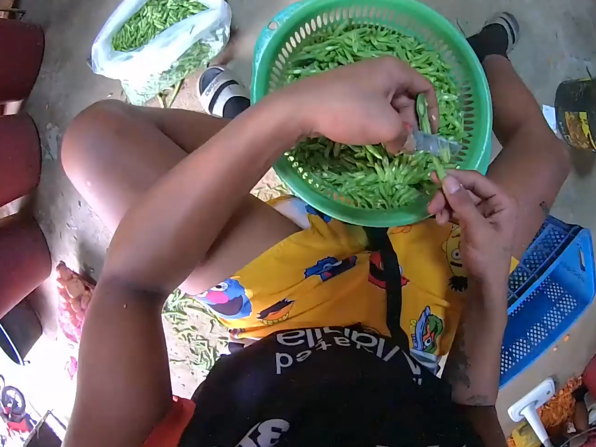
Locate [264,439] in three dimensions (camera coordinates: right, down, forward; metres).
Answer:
(-0.020, 0.129, 0.132)

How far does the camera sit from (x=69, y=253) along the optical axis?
894mm

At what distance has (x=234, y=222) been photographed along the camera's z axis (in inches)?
13.76

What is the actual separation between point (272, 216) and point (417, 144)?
0.222m

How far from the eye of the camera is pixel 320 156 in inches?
15.00

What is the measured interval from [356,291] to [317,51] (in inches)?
13.33

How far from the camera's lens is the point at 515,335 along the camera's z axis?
0.702 m

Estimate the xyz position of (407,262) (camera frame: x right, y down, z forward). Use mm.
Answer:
(165, 58, 401)

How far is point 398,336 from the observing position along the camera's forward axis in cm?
32.5

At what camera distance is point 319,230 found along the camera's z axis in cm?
42.6

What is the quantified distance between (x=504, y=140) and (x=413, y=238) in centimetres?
26.8

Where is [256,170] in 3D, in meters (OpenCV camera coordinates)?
(-0.034, -0.044, 0.230)

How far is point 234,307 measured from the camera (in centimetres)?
34.9

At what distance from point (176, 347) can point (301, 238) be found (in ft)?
3.109

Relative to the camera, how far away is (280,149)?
0.740 ft

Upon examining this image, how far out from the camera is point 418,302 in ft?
1.144

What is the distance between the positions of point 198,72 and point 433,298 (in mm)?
768
